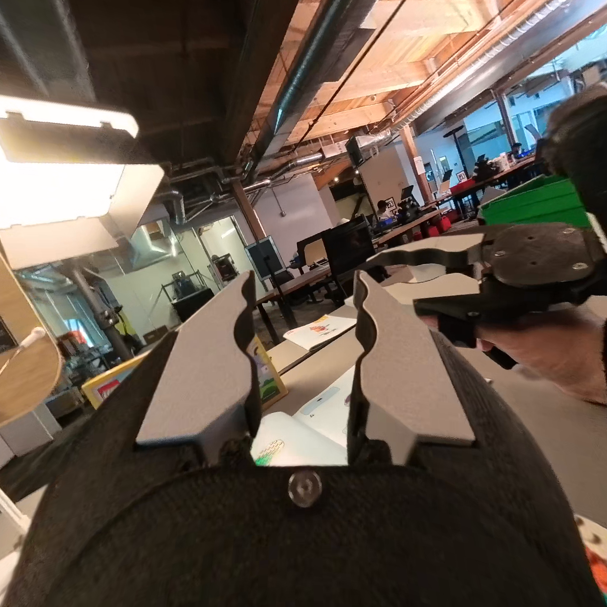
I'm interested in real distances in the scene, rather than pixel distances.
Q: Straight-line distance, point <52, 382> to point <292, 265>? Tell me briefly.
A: Best guess: 4414 mm.
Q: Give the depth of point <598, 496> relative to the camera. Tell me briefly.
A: 139 mm.
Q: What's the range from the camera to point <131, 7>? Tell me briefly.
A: It's 2388 mm away.
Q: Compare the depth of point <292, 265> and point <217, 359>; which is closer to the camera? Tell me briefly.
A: Closer: point <217, 359>
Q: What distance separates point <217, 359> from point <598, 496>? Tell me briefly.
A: Around 202 mm.
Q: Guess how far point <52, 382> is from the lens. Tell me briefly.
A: Its depth is about 286 mm.
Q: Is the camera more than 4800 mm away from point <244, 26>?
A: no
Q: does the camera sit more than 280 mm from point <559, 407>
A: no
